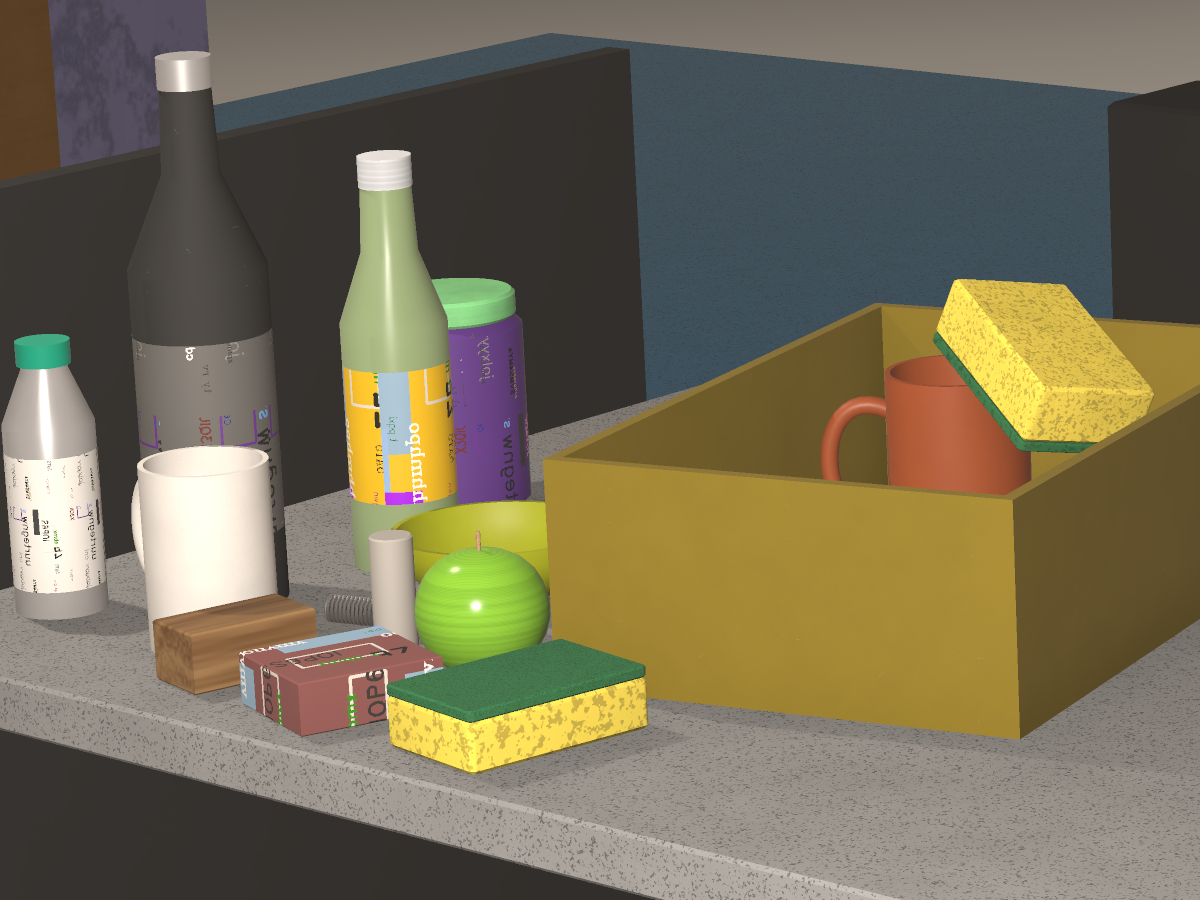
The block located at (220, 638) has a depth from the camera of 2.6m.
From the lens, the mug located at (203, 528) is about 2.7m away.
The z-distance from the camera to the sponge located at (517, 706) is 2.5m.
